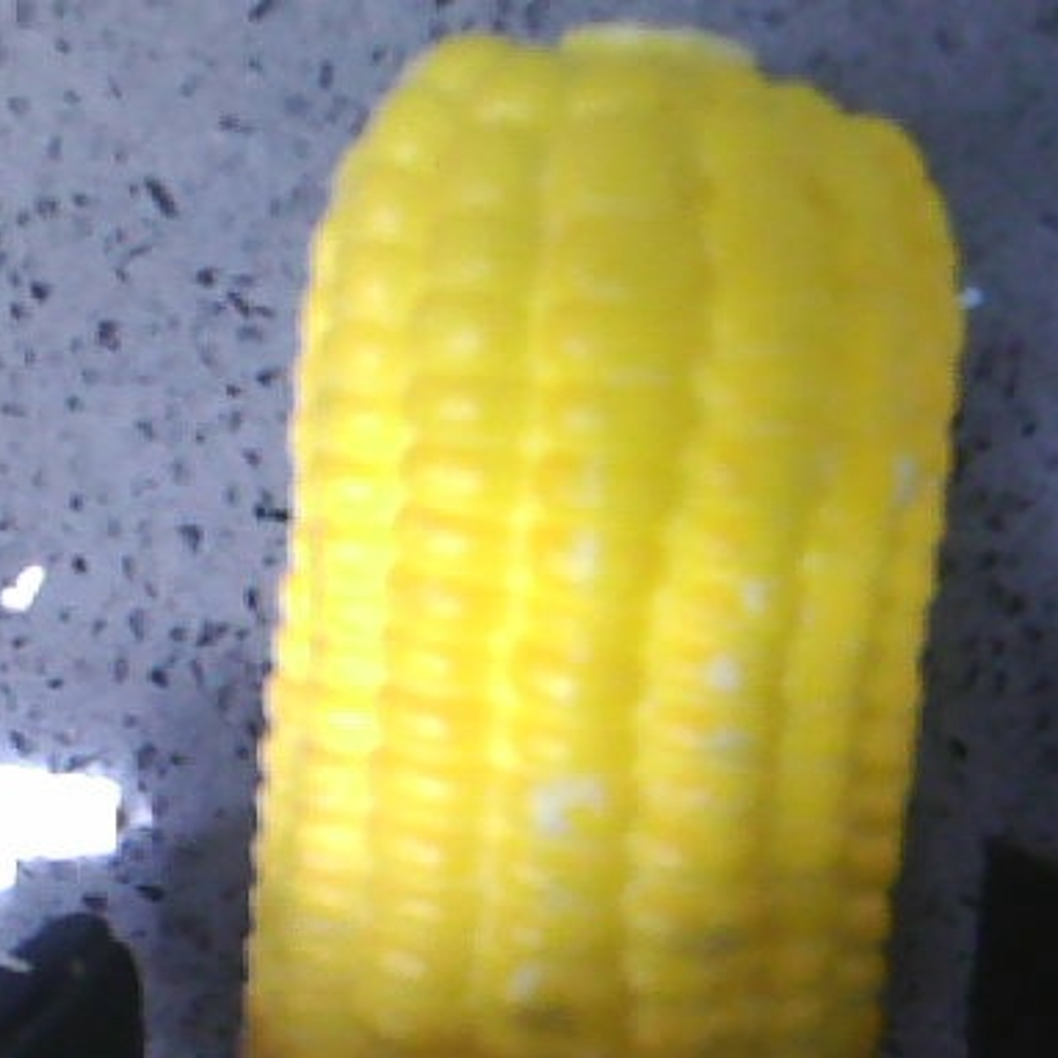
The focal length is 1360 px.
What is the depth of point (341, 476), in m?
0.090
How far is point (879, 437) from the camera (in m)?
0.089
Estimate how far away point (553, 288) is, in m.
0.083
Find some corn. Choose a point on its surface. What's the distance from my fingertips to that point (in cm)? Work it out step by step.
Where the fingertips would meet: pixel (575, 1004), depth ≈ 11.7 cm
Corn: pixel (633, 316), depth ≈ 8.3 cm
Forward = object depth - fingertip depth = 8.3 - 11.7 = -3.4 cm
Right of the fingertips ≈ 0.3 cm
Down from the fingertips ≈ -5.1 cm
Distance = √(forward² + right² + down²) = √((-3.4)² + 0.3² + (-5.1)²) = 6.1 cm
